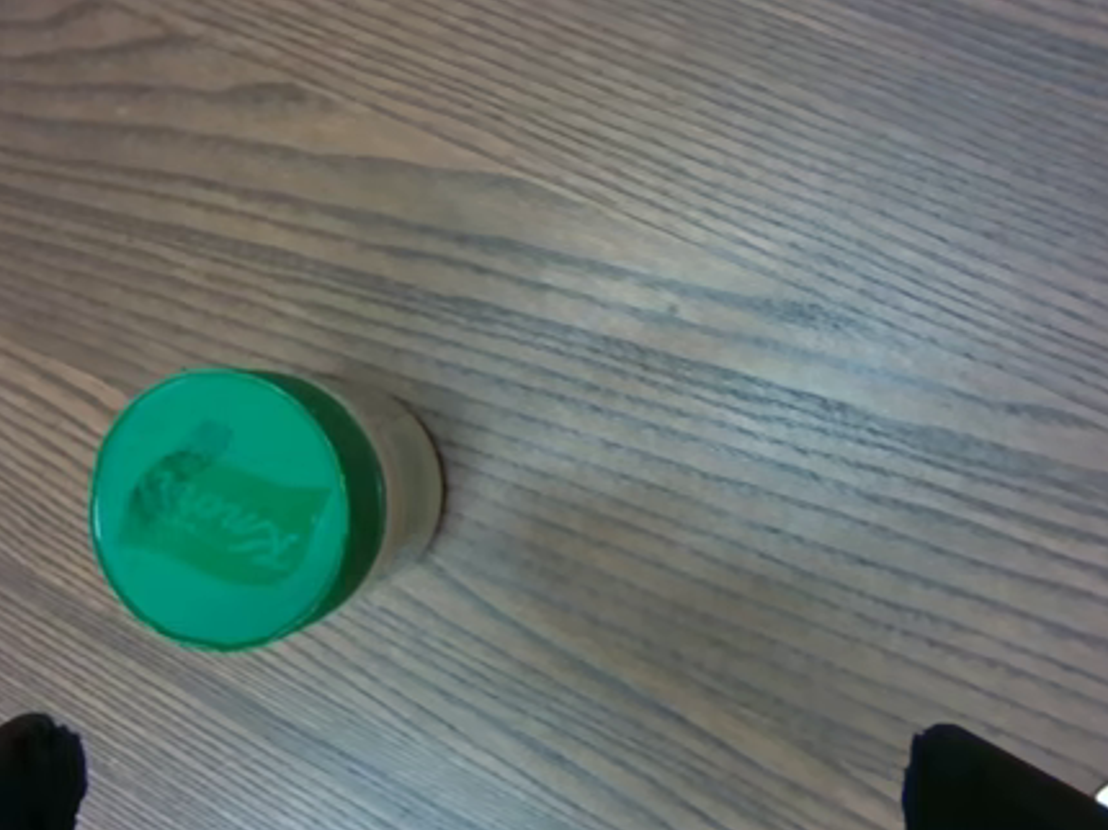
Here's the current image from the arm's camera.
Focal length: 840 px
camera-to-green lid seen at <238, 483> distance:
18.9cm
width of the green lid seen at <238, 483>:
6.8cm
